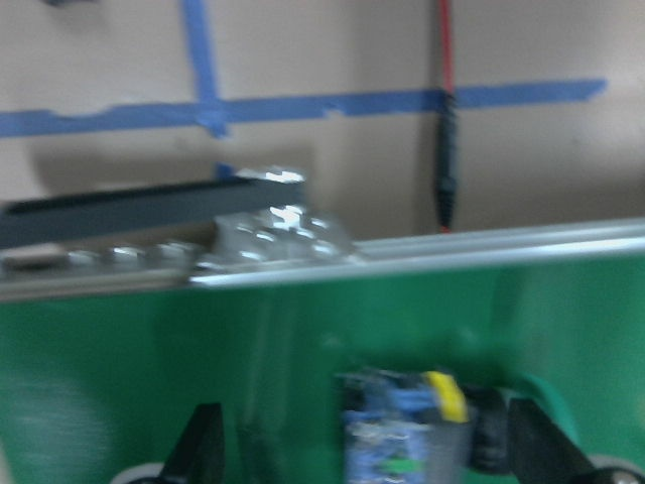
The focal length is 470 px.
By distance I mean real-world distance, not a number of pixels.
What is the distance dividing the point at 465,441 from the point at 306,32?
17.9 cm

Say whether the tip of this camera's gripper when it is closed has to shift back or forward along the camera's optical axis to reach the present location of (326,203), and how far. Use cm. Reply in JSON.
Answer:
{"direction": "forward", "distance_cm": 6.1}

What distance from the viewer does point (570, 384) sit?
188mm

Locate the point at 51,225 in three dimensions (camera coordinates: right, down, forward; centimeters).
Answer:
(-8.4, -0.6, 14.4)

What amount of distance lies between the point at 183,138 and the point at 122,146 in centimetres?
2.6

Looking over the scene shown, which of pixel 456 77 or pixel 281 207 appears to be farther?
pixel 456 77

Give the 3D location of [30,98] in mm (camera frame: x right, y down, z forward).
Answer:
(-119, -59, 189)

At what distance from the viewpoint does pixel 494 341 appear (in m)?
0.17

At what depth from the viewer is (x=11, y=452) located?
0.516 ft

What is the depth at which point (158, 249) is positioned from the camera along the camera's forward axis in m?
0.16

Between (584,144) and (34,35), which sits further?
(584,144)

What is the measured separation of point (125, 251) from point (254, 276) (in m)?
0.04

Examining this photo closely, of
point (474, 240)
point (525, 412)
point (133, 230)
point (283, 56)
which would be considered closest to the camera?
point (525, 412)

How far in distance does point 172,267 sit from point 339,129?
10.2 cm

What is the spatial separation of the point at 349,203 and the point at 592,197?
12.9 centimetres

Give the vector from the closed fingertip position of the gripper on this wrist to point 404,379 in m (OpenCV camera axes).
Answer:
(0.017, -0.007, 0.014)

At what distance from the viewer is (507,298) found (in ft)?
0.56

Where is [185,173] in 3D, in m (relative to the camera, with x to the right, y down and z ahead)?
(-0.062, -0.031, 0.207)

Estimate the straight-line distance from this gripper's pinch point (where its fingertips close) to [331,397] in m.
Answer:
0.01

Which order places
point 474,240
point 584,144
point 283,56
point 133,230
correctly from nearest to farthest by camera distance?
point 133,230, point 474,240, point 283,56, point 584,144

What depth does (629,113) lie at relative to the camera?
0.23 meters

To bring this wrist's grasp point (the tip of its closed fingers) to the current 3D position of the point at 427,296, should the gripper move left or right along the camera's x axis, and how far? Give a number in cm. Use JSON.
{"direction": "right", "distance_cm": 2.3}

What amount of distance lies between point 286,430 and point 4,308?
3.99 inches

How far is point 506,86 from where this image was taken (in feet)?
0.71

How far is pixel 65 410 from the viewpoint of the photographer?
6.09 inches

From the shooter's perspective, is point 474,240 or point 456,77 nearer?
point 474,240

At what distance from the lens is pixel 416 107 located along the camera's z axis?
21.4 centimetres
